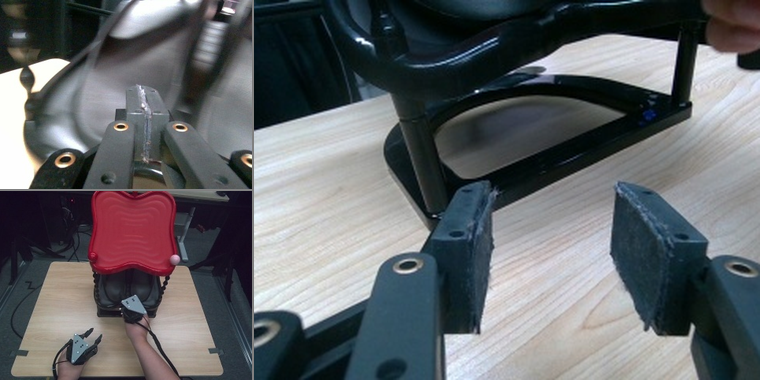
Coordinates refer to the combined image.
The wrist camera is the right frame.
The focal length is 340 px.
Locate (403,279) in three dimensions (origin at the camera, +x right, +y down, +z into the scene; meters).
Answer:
(-0.020, 0.017, 0.066)

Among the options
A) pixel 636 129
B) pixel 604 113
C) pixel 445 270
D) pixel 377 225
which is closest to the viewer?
pixel 445 270

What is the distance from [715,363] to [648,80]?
1.403ft

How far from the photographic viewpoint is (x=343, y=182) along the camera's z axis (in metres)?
0.31

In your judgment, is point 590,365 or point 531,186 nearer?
point 590,365

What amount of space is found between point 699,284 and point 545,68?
0.50m

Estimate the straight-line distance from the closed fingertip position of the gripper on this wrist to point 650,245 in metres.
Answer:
0.04

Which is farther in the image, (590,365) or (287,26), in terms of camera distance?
(287,26)

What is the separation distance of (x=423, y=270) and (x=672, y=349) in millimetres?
128

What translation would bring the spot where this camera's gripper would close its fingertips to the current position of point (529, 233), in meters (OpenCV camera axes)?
(0.001, 0.020, 0.105)

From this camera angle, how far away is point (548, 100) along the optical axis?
0.41 m

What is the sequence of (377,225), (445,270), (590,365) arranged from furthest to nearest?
(377,225)
(590,365)
(445,270)

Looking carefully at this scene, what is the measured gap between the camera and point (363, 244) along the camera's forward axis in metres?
0.23

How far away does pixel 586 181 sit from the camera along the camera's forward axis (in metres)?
0.26

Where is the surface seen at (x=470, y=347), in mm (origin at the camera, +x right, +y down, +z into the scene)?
(-17, 73, 160)

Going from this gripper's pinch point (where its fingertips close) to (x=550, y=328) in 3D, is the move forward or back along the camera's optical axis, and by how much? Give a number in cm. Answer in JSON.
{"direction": "forward", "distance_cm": 4.8}

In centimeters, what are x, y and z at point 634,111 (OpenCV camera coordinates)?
(12.7, -7.8, 33.7)

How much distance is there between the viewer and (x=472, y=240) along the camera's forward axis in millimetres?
77

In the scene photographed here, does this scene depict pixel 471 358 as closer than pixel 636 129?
Yes

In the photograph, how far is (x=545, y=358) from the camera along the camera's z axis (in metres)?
0.15

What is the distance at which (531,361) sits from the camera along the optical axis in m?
0.15

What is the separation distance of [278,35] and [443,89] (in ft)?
4.95

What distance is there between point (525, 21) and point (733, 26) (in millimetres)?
103

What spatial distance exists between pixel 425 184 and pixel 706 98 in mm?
311

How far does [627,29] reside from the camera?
23.5 cm

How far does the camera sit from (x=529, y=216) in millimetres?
232

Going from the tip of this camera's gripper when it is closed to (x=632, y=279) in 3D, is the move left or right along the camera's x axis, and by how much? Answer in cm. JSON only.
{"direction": "right", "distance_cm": 2.0}
